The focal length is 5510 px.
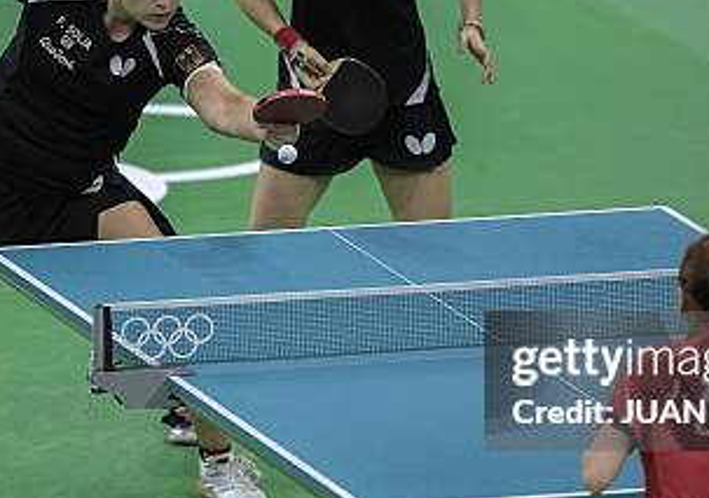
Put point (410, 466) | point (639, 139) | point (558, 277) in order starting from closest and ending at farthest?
point (410, 466)
point (558, 277)
point (639, 139)

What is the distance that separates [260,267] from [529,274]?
68cm

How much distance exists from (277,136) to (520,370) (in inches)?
53.0

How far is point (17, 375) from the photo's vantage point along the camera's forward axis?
695 inches

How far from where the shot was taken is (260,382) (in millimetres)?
12299

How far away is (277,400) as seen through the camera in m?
12.1

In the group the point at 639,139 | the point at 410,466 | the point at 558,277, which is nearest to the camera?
the point at 410,466

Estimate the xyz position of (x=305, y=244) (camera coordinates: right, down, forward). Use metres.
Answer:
(-0.13, -0.01, 14.34)

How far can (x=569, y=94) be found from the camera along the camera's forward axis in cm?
2529

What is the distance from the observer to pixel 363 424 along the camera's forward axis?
39.1 feet

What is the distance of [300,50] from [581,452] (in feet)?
13.7

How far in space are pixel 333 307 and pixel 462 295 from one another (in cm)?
45

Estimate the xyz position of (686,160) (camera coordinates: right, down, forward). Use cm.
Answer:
(139, -37, 2311)

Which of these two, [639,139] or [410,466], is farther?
[639,139]

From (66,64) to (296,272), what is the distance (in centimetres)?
100

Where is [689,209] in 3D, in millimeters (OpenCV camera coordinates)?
(1313, -156, 21624)

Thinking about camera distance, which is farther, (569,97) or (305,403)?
(569,97)

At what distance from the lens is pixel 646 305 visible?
1328 cm

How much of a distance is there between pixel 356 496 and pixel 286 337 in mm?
1821

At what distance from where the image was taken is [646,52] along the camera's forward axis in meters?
26.8

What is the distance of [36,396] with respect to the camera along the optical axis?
680 inches

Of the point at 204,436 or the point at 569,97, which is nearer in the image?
the point at 204,436

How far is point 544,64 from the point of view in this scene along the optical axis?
26380 millimetres
